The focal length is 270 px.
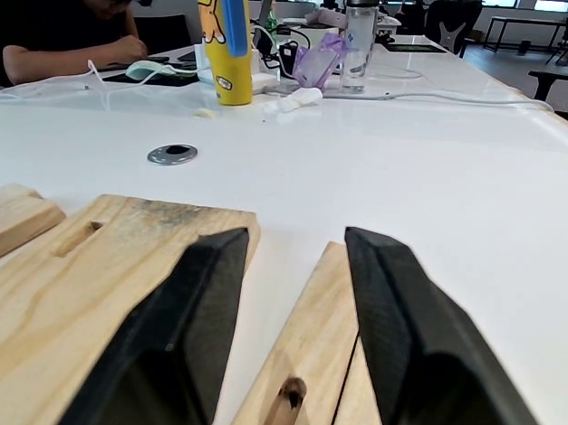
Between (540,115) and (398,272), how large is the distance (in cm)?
64.3

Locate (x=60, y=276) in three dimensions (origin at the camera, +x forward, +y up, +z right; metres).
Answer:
(0.157, -0.037, -0.127)

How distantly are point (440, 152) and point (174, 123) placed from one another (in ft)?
1.29

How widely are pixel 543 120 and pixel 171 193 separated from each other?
610 millimetres

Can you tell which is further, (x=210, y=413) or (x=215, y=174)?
(x=215, y=174)

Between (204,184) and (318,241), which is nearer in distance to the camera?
(318,241)

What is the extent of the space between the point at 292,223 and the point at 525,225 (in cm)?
20.0

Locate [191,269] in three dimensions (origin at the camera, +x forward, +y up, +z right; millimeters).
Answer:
(68, -14, -23)

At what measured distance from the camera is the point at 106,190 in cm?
28.0

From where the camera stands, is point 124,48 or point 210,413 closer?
point 210,413

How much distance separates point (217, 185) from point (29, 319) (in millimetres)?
184

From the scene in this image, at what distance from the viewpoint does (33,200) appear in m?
0.23

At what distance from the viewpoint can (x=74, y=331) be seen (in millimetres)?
129

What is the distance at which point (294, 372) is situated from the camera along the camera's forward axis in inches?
4.57

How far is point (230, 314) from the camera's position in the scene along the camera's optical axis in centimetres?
8.1

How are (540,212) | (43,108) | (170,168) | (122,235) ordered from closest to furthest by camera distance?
(122,235) < (540,212) < (170,168) < (43,108)

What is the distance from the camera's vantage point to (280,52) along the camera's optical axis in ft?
2.43

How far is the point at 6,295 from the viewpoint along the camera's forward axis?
0.14 m

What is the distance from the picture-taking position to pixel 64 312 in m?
0.14

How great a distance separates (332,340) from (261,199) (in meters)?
0.16

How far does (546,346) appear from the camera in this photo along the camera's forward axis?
5.59 inches

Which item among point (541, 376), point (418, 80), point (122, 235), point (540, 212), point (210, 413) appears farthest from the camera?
point (418, 80)

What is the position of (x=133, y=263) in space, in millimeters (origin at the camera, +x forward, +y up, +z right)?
(165, -31, -90)
